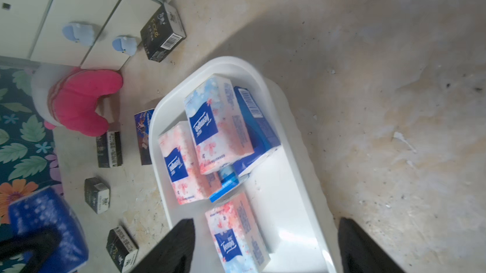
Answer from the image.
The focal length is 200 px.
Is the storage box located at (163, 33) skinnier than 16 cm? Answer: yes
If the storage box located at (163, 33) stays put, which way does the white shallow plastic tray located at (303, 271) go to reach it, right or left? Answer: left
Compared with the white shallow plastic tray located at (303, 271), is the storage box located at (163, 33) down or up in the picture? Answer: up
